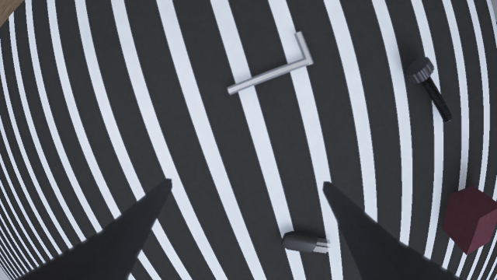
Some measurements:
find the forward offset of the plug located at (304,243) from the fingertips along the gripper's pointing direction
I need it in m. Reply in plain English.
Along the tool axis, the plug located at (304,243) sits beyond the tool tip by 0.05 m.
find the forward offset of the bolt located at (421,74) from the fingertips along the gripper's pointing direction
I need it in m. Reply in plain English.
Along the tool axis, the bolt located at (421,74) sits beyond the tool tip by 0.03 m.
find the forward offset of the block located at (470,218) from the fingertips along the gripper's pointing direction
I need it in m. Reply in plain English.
Along the tool axis, the block located at (470,218) sits beyond the tool tip by 0.01 m.
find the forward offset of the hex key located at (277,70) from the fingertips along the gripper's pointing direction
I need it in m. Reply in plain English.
Along the tool axis, the hex key located at (277,70) sits beyond the tool tip by 0.05 m.
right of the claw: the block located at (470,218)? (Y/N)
Y
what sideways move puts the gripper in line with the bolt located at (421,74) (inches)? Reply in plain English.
The left/right displacement of the bolt located at (421,74) relative to the tool tip is 5 in right.
